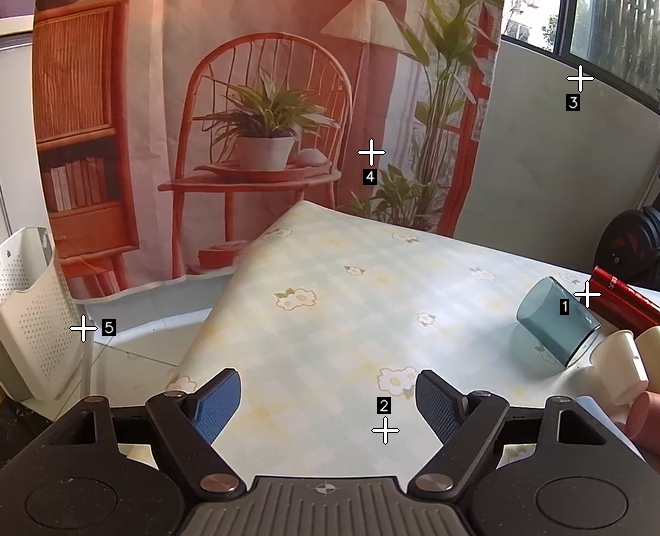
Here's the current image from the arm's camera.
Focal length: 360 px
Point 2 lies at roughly 0.256 meters from the camera.
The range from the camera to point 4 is 0.931 meters.
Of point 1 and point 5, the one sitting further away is point 5.
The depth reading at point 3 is 1.061 meters.
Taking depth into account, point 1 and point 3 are 1.203 meters apart.
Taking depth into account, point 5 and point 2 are 0.895 meters apart.
